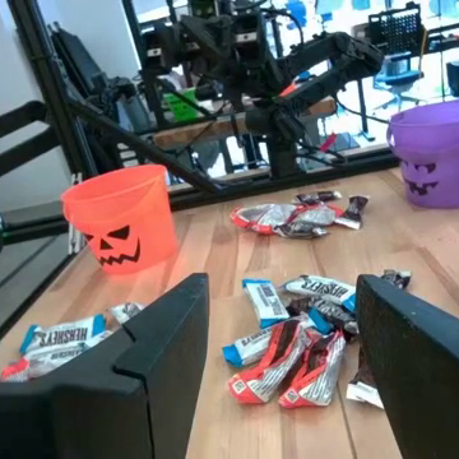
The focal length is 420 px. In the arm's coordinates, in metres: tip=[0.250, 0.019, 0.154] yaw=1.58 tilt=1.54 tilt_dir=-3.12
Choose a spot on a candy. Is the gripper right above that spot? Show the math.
Candy: at (311, 389)
Where the gripper would land: below the picture
Offset right in the picture ~ -0.004 m
Offset up in the picture ~ 0.132 m
Picture right, in the arm's axes = (cos(yaw), sin(yaw)) = (cos(1.58), sin(1.58)) = (-0.009, 1.000)
Picture up, in the arm's axes = (-sin(yaw), cos(yaw)) = (-1.000, -0.009)
Move = offset right * picture right + offset up * picture up = -0.004 * (-0.009, 1.000) + 0.132 * (-1.000, -0.009) = (-0.132, -0.005) m
Target = tip + move = (0.250, 0.019) + (-0.132, -0.005) = (0.118, 0.014) m
Distance to move = sqrt((-0.132)**2 + (-0.005)**2) = 0.132 m
Lined up (within 0.02 m)? 0.132 >= 0.02, so no
